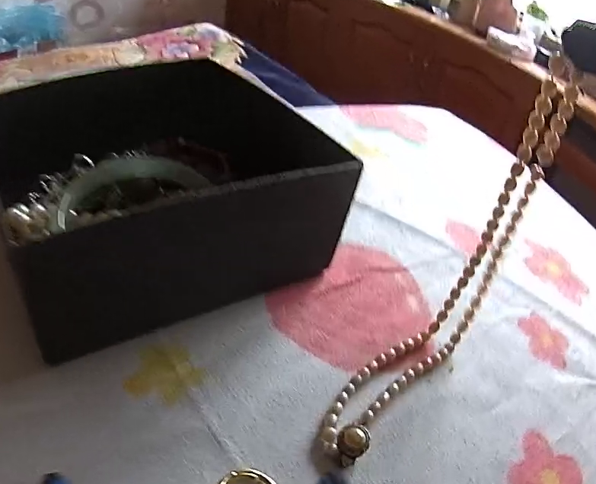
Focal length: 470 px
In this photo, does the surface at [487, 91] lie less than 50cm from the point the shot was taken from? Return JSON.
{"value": false}
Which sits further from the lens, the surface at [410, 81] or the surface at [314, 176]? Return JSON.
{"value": "surface at [410, 81]"}
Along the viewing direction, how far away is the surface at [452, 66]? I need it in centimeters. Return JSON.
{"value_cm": 130.9}
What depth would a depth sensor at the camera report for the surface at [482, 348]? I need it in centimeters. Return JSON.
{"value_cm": 19.8}
